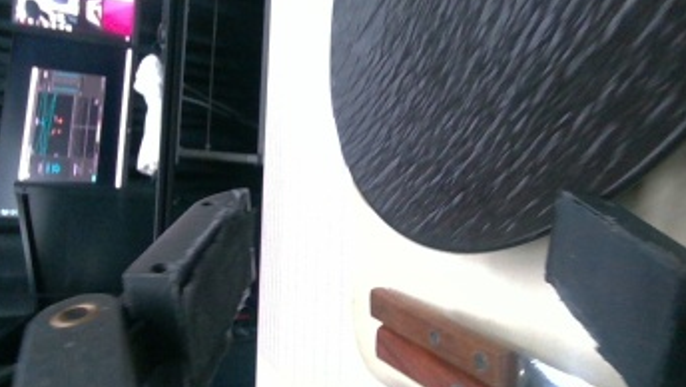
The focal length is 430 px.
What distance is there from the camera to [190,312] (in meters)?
0.069

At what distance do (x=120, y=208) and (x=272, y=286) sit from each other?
1.129 m

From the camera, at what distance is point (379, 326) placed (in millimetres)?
208

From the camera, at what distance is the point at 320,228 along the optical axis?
0.316 m

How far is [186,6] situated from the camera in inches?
48.39

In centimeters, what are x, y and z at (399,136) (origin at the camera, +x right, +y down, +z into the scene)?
(2.5, -2.5, 18.6)

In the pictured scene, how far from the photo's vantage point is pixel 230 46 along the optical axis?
1.867 m

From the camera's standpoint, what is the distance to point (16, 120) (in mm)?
1410

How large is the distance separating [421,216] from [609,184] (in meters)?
0.079

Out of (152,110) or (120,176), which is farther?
(120,176)

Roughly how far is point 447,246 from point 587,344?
1.90 inches

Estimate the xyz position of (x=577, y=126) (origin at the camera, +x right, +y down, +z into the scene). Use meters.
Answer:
(0.062, -0.018, 0.110)

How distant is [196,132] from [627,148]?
71.65 inches

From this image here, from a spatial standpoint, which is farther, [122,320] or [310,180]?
[310,180]

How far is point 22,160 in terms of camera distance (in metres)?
1.394

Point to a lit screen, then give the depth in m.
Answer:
(62, 124), 1.448 m

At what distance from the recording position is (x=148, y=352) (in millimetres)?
70

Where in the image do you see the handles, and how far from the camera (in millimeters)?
(439, 342), 160 millimeters

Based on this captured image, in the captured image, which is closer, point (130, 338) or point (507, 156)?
point (130, 338)
